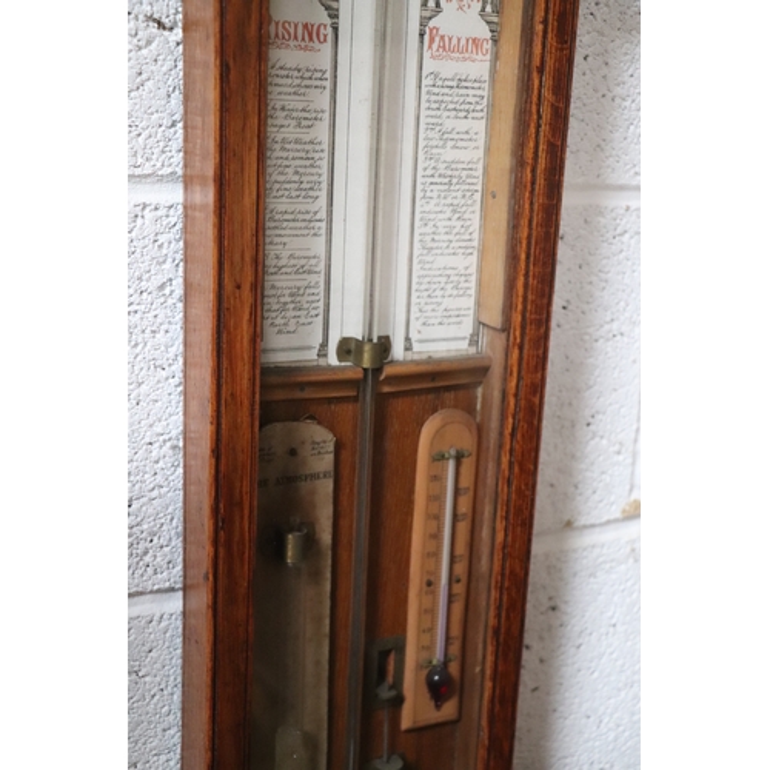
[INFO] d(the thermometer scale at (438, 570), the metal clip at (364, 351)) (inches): 5.1
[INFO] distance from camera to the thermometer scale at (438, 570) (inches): 33.4
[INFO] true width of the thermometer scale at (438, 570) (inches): 1.2
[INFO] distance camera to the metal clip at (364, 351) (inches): 31.9
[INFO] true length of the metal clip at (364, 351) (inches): 1.0
